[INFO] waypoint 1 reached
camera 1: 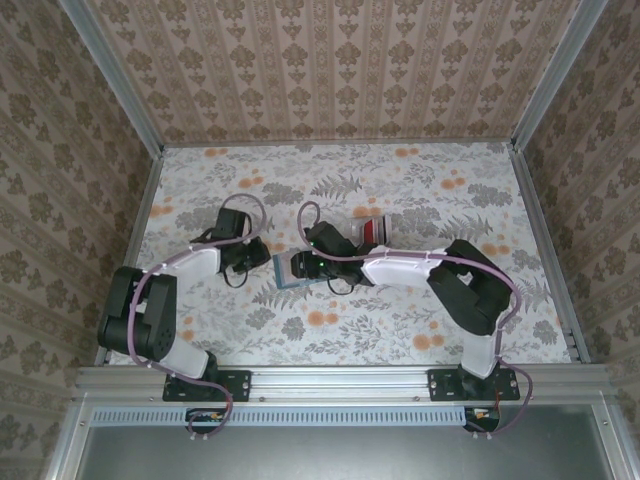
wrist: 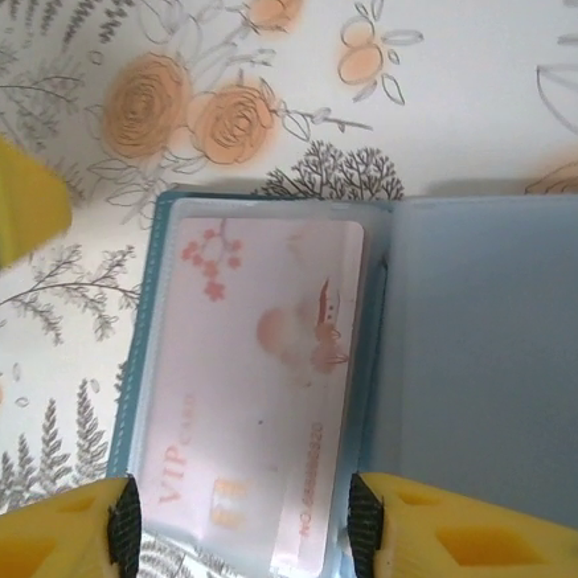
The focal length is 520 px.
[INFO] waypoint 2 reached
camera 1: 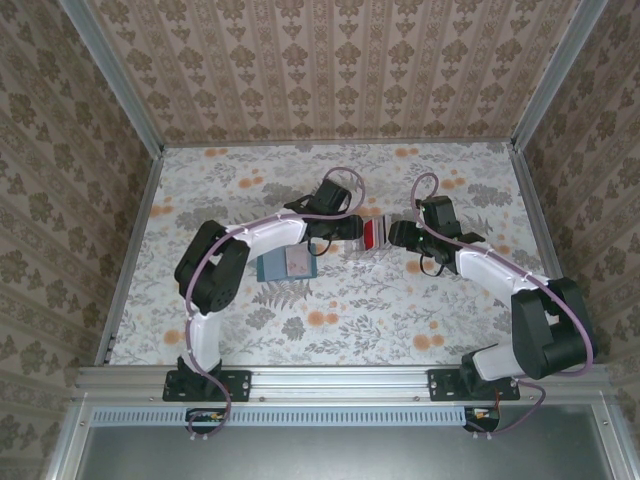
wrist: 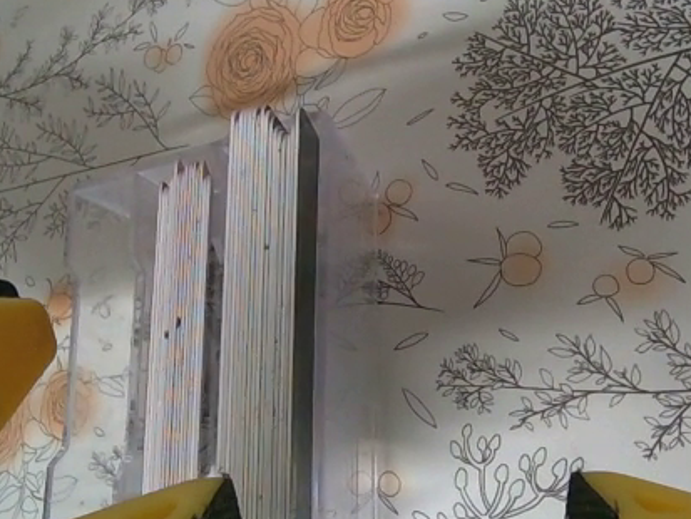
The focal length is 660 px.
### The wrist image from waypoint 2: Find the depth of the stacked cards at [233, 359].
Seen from the camera, the stacked cards at [233, 359] lies at a depth of 0.118 m.

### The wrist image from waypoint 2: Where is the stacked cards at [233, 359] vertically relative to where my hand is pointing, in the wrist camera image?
On the wrist cam picture, the stacked cards at [233, 359] is away from where the fingers aim, vertically, by 0.005 m up.

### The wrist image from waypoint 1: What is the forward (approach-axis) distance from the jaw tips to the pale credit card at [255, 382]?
The remaining forward travel before the fingers are even with the pale credit card at [255, 382] is 0.044 m.

